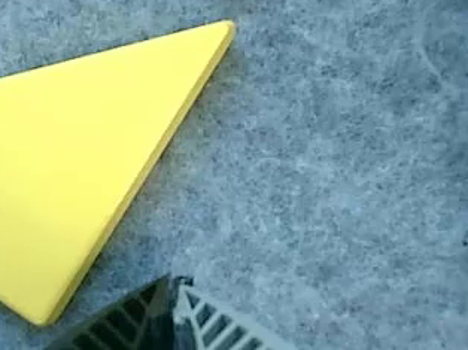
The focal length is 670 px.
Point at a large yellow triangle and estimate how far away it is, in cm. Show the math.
Pixel: (12, 173)
Edges: (3, 77), (62, 308)
Apparent size = √((62 - 3)² + (308 - 77)²) = 238 px
Physical size ≈ 4.5 cm
Depth = focal length · physical size / apparent size = 670 · 4.5 / 238 = 12.7 cm
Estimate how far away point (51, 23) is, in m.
0.135
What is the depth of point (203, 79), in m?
0.125
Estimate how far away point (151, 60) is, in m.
0.124
